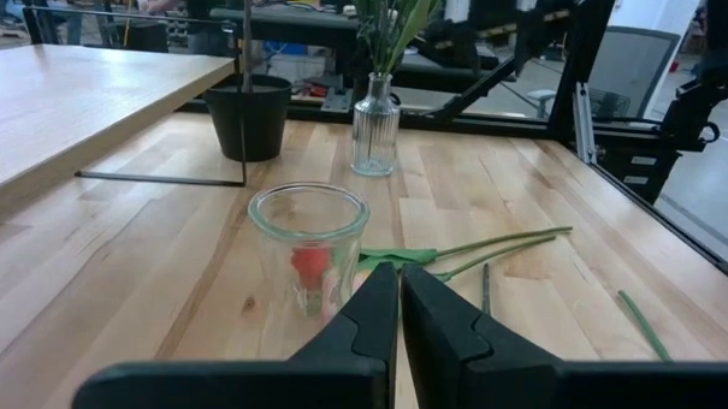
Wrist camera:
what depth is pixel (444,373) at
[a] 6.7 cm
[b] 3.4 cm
a
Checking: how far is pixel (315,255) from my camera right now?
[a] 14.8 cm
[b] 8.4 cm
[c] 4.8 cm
a
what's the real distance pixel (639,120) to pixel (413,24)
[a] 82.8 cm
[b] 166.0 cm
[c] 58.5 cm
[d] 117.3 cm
c
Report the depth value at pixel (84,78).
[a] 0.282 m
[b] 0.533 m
a
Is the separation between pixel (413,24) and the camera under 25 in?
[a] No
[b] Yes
b
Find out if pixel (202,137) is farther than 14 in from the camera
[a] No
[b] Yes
b
